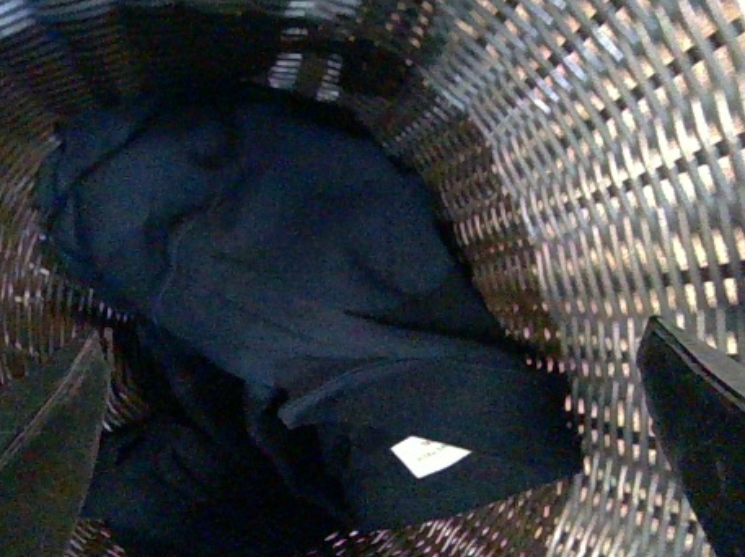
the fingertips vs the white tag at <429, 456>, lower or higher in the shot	Higher
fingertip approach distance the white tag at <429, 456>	155 millimetres
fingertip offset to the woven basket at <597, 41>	97 millimetres to the right, 1 millimetre up and 153 millimetres forward
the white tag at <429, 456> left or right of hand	Right
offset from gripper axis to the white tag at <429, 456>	59 millimetres to the right, 226 millimetres down
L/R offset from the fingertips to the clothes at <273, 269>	24 millimetres to the left
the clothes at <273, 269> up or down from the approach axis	Down
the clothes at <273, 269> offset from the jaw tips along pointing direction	187 millimetres
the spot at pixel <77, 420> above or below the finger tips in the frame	Below
